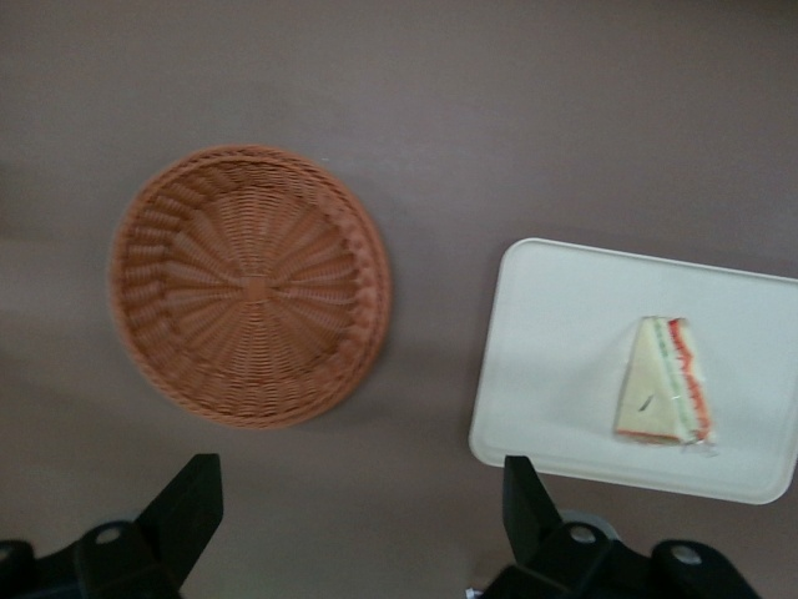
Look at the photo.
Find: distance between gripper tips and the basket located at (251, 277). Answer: roughly 405 millimeters
